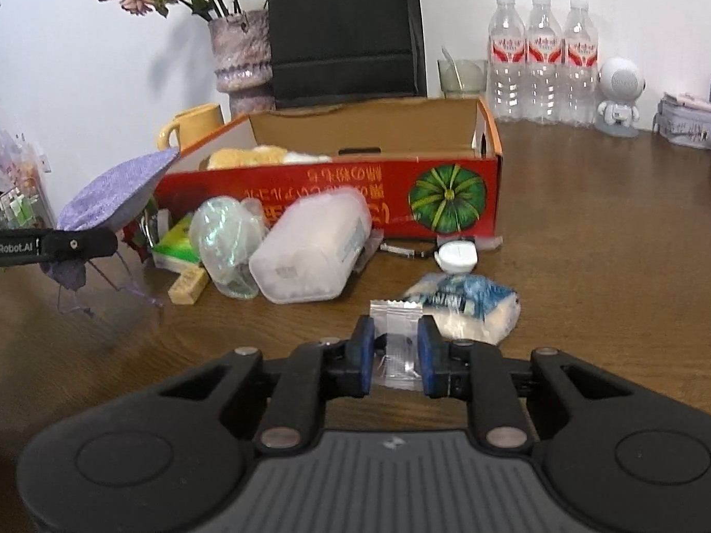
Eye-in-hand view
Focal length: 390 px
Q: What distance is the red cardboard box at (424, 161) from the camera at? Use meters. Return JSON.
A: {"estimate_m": 0.278}
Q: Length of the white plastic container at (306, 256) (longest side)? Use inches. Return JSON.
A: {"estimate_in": 4.0}
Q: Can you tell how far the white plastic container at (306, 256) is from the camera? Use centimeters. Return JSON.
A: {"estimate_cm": 23.2}
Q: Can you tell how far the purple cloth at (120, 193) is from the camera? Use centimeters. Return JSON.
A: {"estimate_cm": 22.2}
